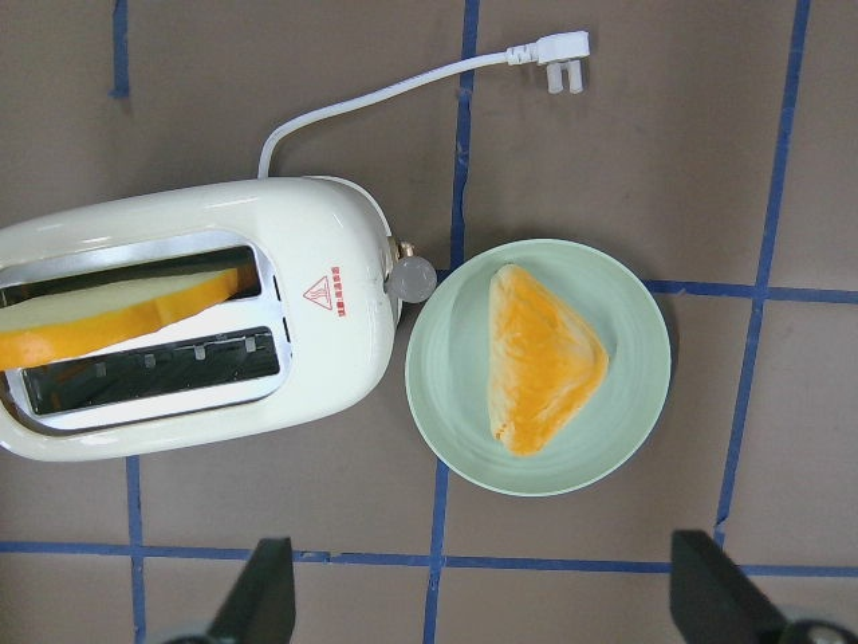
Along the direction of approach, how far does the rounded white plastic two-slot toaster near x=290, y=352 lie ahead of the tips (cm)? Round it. 16 centimetres
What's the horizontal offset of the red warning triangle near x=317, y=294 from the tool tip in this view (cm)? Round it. 7 centimetres left
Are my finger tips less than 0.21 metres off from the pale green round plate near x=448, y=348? No
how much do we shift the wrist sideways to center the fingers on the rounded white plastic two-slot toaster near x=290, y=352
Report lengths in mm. 85 millimetres left
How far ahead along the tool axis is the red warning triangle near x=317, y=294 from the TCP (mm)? 155 millimetres
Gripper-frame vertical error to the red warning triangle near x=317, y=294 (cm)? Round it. 6 centimetres up
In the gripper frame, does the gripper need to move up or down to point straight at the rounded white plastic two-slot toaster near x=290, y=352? Up
